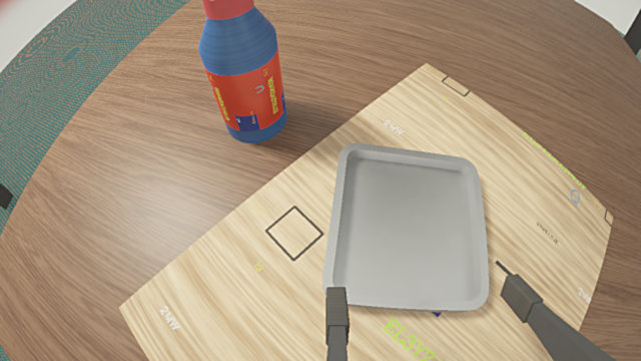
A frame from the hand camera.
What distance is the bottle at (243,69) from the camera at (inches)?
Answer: 6.4 inches.
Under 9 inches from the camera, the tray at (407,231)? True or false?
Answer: True.
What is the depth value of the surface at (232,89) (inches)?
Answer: 6.9 inches.
